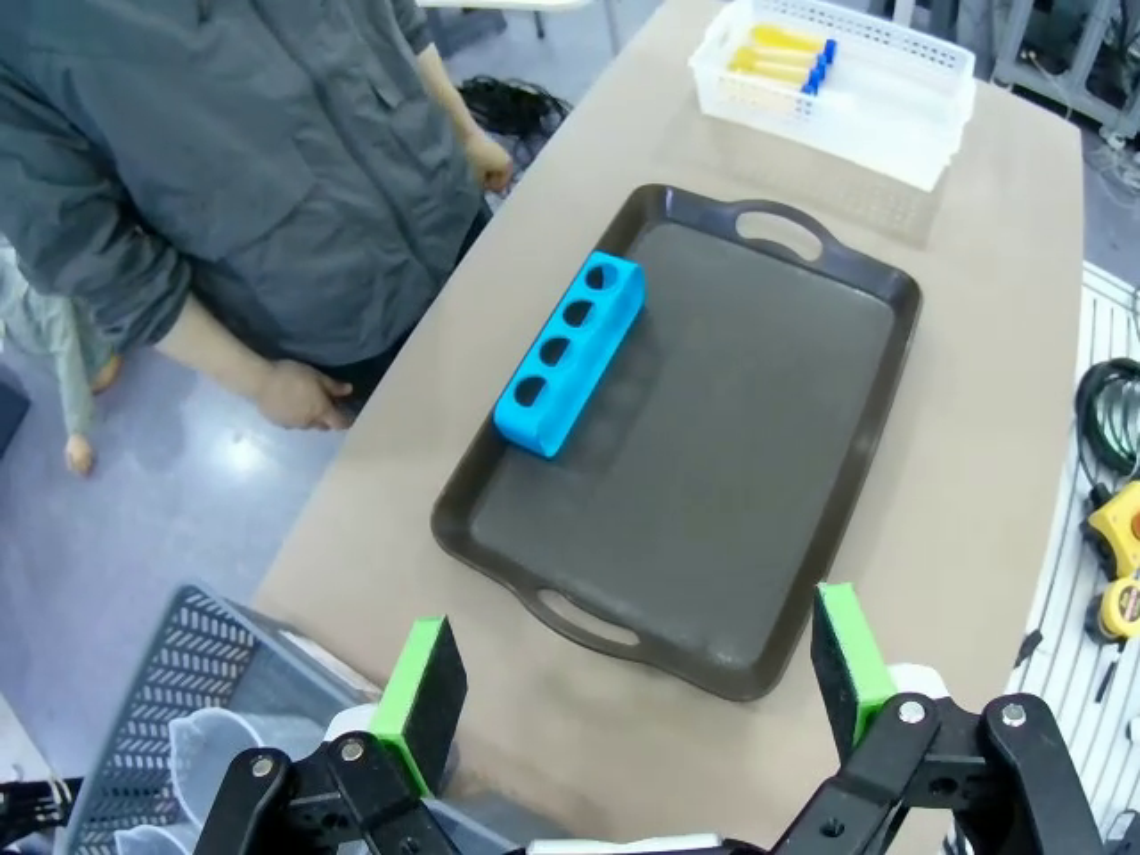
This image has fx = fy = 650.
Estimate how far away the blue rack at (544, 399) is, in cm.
52.5
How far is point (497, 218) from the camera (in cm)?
63.6
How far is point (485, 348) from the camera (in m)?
0.577
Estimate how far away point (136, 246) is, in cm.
48.3
